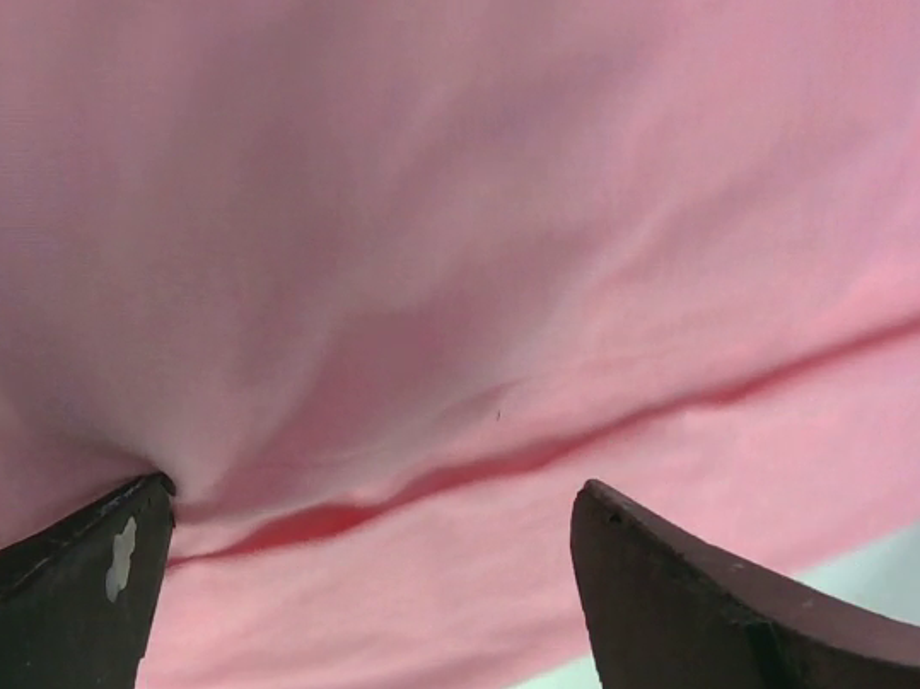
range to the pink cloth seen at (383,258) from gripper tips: 5 centimetres
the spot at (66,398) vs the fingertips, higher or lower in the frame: higher
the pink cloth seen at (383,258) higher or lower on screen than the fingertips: higher
